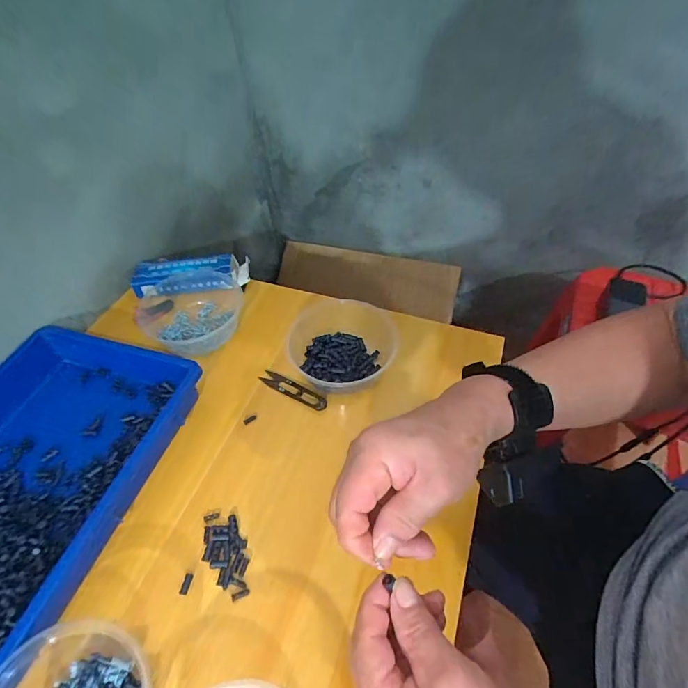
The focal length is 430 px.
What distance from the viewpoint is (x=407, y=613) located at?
0.255m

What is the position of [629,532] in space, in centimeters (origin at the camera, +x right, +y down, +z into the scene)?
(29.0, 19.2, 43.6)

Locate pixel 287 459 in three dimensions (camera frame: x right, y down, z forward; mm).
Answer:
(-64, 132, 492)

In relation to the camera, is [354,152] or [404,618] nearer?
[404,618]

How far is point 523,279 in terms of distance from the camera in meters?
0.992

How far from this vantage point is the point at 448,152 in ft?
2.677

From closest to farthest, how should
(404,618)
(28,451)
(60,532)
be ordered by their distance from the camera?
(404,618)
(60,532)
(28,451)

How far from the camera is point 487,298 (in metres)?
1.062

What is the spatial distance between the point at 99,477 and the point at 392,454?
37.0 centimetres

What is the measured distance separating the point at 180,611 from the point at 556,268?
91.3 cm

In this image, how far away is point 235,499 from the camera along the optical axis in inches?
18.50

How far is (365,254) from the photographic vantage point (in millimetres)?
1047

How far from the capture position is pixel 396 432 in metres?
0.270

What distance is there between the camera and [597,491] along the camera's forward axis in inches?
17.75

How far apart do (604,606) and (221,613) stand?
34.1 centimetres

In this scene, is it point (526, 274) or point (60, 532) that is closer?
point (60, 532)

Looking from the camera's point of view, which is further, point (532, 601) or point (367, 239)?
point (367, 239)

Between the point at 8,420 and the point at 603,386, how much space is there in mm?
653

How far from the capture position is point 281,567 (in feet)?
1.399

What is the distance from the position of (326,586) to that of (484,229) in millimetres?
786

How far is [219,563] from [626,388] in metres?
0.404

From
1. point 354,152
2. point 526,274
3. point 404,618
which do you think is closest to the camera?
point 404,618

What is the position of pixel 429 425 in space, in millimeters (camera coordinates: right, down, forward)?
(55, 53, 276)
